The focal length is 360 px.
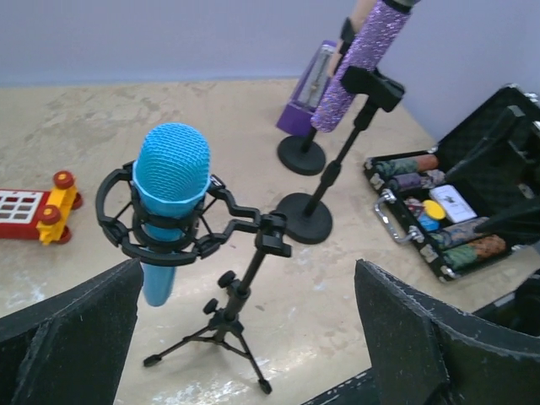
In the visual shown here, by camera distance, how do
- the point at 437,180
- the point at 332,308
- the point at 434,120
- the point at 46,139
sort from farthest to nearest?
the point at 434,120
the point at 437,180
the point at 46,139
the point at 332,308

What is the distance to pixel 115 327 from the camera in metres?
0.117

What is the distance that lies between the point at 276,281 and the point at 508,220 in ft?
1.092

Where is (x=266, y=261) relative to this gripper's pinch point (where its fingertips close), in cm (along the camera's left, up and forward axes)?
(-0.2, -7.3, 45.3)

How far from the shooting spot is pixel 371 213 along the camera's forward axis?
74.2cm

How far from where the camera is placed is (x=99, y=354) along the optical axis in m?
0.105

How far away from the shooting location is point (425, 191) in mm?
799

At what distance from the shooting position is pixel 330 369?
51.7 centimetres

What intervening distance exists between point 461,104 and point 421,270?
499mm

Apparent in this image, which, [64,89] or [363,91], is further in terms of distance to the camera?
[64,89]

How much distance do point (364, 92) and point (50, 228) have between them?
1.493ft

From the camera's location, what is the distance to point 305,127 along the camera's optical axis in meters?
0.810

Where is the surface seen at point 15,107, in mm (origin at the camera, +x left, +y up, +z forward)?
(468, 174, 659)

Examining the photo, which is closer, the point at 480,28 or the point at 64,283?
the point at 64,283

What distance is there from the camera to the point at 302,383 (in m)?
0.494

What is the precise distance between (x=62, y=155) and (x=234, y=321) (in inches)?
17.01

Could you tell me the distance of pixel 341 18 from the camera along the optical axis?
940mm

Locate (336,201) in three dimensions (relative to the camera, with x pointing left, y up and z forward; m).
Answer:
(-0.134, 0.002, 0.735)

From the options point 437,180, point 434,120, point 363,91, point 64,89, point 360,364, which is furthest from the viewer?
point 434,120

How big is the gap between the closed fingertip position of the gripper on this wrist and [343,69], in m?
0.379

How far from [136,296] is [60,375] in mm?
52

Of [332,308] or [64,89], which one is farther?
[64,89]

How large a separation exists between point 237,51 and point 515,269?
79.2 centimetres

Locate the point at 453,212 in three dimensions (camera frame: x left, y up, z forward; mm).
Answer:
(-394, -21, 777)

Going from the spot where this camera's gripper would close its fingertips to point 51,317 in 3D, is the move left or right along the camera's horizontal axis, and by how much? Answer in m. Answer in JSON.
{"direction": "left", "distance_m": 0.043}

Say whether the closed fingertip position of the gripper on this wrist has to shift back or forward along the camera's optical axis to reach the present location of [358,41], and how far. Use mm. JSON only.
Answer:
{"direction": "forward", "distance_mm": 285}

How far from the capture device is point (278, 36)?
2.952 ft
